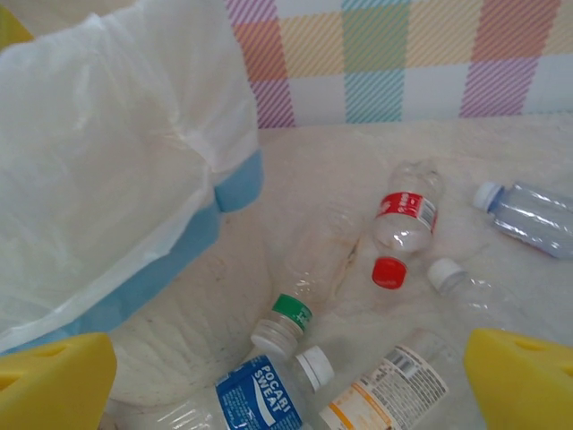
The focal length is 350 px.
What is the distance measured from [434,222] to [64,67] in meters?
0.342

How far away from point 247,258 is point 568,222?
1.024 ft

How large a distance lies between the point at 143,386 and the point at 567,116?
62.5 cm

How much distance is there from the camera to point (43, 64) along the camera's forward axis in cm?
11.0

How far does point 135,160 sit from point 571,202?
0.402m

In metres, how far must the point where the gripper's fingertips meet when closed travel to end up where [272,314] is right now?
0.229

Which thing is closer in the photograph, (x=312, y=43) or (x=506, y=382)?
(x=506, y=382)

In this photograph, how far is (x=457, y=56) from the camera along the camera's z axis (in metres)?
0.487

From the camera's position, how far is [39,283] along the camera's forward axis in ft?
0.455

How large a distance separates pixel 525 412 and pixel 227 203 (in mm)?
165

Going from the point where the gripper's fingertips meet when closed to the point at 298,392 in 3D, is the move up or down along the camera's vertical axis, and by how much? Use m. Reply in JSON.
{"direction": "down", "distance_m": 0.101}

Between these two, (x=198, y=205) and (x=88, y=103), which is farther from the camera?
(x=198, y=205)

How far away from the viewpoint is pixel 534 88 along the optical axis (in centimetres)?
50.2

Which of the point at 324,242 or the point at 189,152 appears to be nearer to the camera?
the point at 189,152

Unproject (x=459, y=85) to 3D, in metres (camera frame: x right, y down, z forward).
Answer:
(0.262, -0.193, 0.515)

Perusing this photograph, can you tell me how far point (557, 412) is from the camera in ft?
0.209

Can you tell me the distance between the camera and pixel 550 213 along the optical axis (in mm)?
346

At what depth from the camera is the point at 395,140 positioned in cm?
52.6

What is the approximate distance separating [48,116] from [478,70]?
0.550 m

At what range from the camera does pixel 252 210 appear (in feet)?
0.899

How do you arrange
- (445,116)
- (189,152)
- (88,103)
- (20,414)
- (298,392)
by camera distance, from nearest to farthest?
(20,414) < (88,103) < (189,152) < (298,392) < (445,116)

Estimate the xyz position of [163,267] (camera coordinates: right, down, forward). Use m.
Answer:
(-0.061, 0.026, 0.180)

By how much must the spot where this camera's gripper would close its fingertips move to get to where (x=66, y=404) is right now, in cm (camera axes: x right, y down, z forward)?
(-4.8, 0.5, -1.8)

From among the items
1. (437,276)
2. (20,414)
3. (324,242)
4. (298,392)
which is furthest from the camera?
(324,242)

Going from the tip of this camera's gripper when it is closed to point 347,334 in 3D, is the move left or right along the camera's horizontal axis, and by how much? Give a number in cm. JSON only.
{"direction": "right", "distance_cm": 6.2}

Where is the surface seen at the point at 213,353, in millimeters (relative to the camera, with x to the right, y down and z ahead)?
(-56, 112, 286)

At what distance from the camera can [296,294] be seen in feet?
1.103
